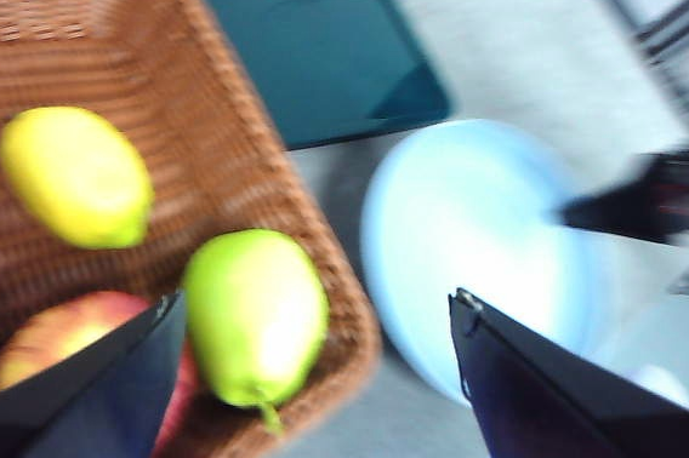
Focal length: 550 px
Input: If a box is put right beside the larger green stemmed fruit at [257, 308] on its left-hand side in the picture, is it horizontally closer to the lemon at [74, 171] than the larger green stemmed fruit at [257, 308] is?
Output: yes
Input: In a swap of the red apple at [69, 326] and the larger green stemmed fruit at [257, 308], is the red apple's trip across the image toward the right or left?
Output: right
Input: If y increases upward from the bottom of the image, is the y of the larger green stemmed fruit at [257, 308] minus the y of the lemon negative or positive?
Output: negative
Input: Reading the picture downward from its upper edge, which comes last, the lemon or the red apple?
Output: the red apple
